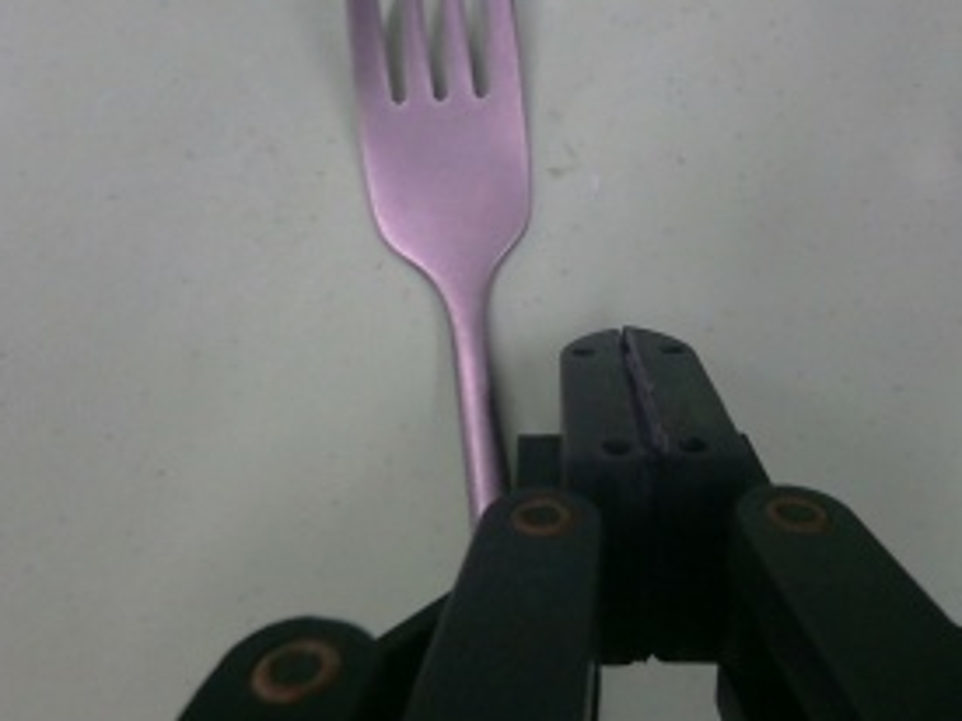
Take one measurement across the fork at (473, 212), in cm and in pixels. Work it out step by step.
True size ≈ 2.2 cm
Edge pixels: (379, 223), (529, 207)
Size in the image = √((529 − 379)² + (223 − 207)²) = 151 px
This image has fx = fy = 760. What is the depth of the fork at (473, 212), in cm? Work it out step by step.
Distance = focal length × true size / size in the image = 760 × 2.2 / 151 = 11.1 cm
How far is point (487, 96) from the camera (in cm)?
11.6
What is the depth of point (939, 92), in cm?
12.8
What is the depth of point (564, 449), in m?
0.079
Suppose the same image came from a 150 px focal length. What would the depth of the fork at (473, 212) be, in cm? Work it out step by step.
Distance = focal length × true size / size in the image = 150 × 2.2 / 151 = 2.2 cm
